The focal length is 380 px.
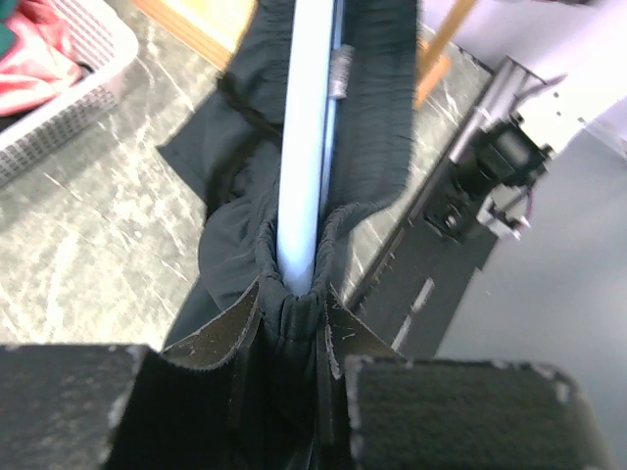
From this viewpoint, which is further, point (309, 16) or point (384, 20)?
point (384, 20)

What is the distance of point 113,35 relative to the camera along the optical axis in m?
0.437

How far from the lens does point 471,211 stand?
558mm

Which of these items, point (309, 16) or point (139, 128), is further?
point (139, 128)

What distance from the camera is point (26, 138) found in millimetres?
384

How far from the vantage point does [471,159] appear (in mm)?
532

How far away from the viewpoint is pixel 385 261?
20.35 inches

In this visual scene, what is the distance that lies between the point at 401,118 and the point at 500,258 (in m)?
0.479

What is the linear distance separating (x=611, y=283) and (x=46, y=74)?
2.723 ft

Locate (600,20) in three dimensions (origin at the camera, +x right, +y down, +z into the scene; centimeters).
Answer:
(44.0, -33.3, 58.2)

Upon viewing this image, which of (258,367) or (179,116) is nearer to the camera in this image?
(258,367)

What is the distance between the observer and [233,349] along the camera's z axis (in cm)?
7.7

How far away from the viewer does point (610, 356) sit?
0.543 meters

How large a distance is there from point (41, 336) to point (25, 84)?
0.899ft

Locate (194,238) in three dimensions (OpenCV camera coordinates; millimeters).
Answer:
(-146, 1, 474)

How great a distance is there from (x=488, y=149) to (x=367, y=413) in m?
0.502

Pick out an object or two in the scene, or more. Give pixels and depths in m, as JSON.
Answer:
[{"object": "shorts", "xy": [377, 98], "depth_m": 0.148}]

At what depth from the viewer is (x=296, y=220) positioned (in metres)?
0.112
